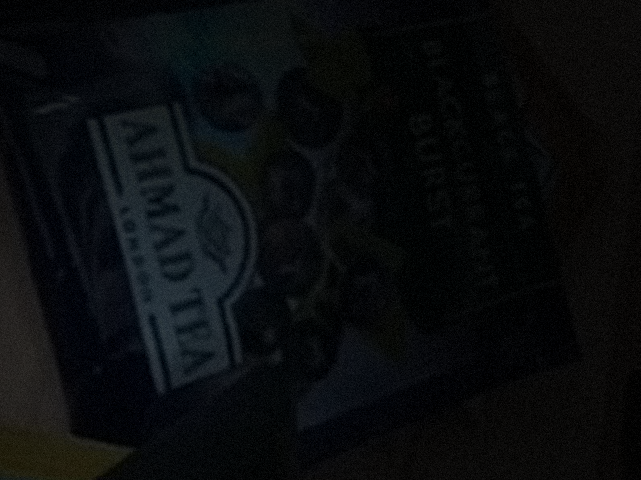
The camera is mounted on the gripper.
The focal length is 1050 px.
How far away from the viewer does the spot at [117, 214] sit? 12.2 centimetres
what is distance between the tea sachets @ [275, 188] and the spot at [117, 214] 2.1 centimetres
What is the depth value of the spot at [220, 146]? 12.9 centimetres
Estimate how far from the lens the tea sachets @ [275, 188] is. 13.2 centimetres
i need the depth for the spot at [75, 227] 12.0 centimetres
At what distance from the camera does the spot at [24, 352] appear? 12.0 centimetres
